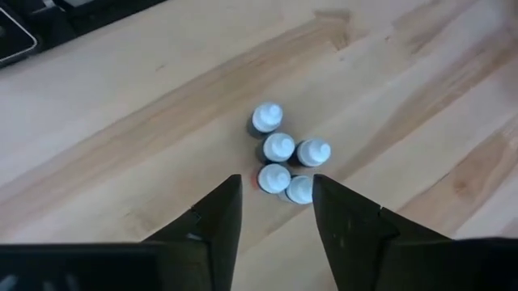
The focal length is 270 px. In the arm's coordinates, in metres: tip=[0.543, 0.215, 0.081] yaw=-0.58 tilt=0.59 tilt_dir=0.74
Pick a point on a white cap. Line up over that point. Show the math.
White cap: at (273, 177)
Spot straight below the gripper: (252, 194)
Gap right in the image ≈ 0.006 m
Gap up in the image ≈ 0.009 m
Image right, in the arm's axes = (cos(yaw), sin(yaw)) = (cos(-0.58), sin(-0.58)) = (0.836, -0.548)
Image up, in the arm's axes = (-sin(yaw), cos(yaw)) = (0.548, 0.836)
Move = gap right × image right + gap up × image up = 0.006 × (0.836, -0.548) + 0.009 × (0.548, 0.836) = (0.010, 0.004) m
Target = tip + move = (0.543, 0.215) + (0.010, 0.004) = (0.553, 0.219) m
Distance to move = √(0.010² + 0.004²) = 0.011 m
Lined up already (within 0.02 m)? 0.011 < 0.02, so yes
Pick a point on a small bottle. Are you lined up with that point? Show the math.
Small bottle: at (276, 149)
Spot straight below the gripper: (252, 194)
Gap right in the image ≈ 0.007 m
Gap up in the image ≈ 0.025 m
Image right, in the arm's axes = (cos(yaw), sin(yaw)) = (cos(-0.58), sin(-0.58)) = (0.836, -0.548)
Image up, in the arm's axes = (-sin(yaw), cos(yaw)) = (0.548, 0.836)
Move = gap right × image right + gap up × image up = 0.007 × (0.836, -0.548) + 0.025 × (0.548, 0.836) = (0.020, 0.017) m
Target = tip + move = (0.543, 0.215) + (0.020, 0.017) = (0.563, 0.232) m
Distance to move = √(0.020² + 0.017²) = 0.026 m
Lined up (within 0.02 m)? 0.026 ≥ 0.02, so no
